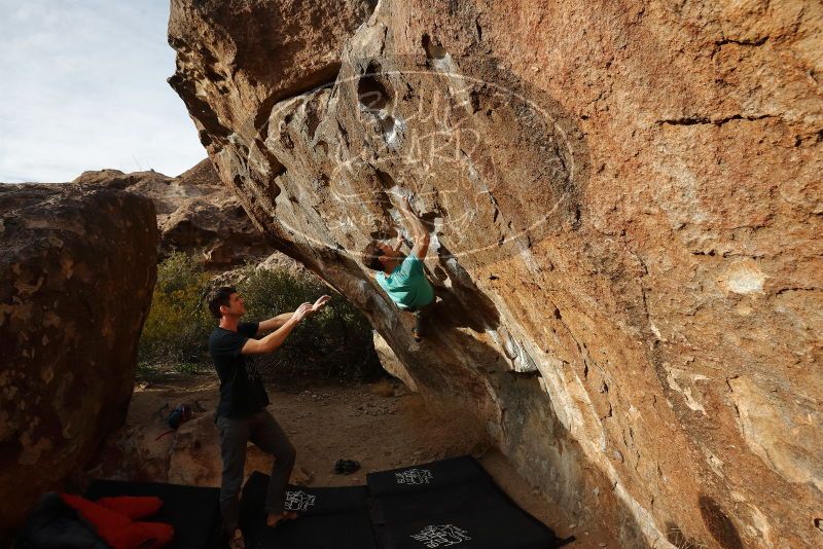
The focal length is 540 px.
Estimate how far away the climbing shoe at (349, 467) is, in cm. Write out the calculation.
Opposite edges: (333, 466), (360, 467)
Real size parallel to the image plane ~ 23.9 cm
Size in pixels = sqrt((360 - 333)**2 + (467 - 466)**2) = 27 px
Depth = focal length * real size / size in pixels = 540 * 23.9 / 27 = 478.0 cm
